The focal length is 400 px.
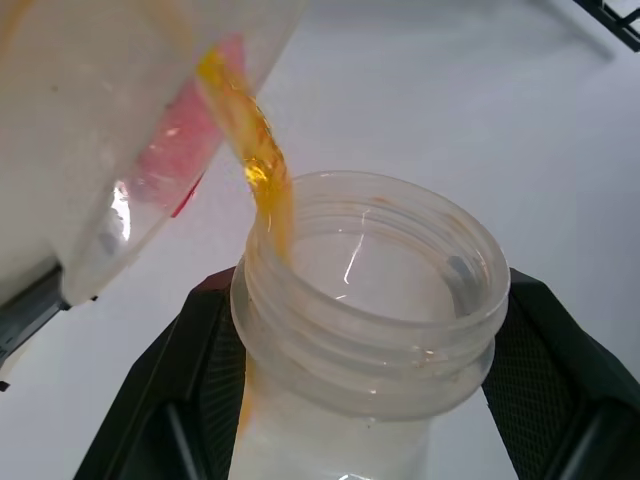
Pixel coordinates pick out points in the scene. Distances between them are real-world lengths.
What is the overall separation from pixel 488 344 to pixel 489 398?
0.014 m

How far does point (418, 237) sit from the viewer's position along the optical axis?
8.9 centimetres

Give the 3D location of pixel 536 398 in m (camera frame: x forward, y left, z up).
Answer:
(0.067, -0.038, -0.027)

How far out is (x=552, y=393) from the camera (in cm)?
6.4

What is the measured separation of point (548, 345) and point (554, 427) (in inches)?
0.51

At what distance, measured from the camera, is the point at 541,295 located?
0.237 feet

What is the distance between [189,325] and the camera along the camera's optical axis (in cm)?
6.8

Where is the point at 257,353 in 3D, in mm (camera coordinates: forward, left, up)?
(69, 10, -20)

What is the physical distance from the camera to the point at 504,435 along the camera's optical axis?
0.074 metres

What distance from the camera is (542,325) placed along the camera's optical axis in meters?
0.067

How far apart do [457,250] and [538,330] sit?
0.075 feet

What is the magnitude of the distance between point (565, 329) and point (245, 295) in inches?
2.17

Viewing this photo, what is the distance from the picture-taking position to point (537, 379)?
67mm

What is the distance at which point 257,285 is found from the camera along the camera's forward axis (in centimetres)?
6.8

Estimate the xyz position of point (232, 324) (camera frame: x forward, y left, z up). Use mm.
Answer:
(72, 15, -15)

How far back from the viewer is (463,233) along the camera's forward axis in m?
0.083
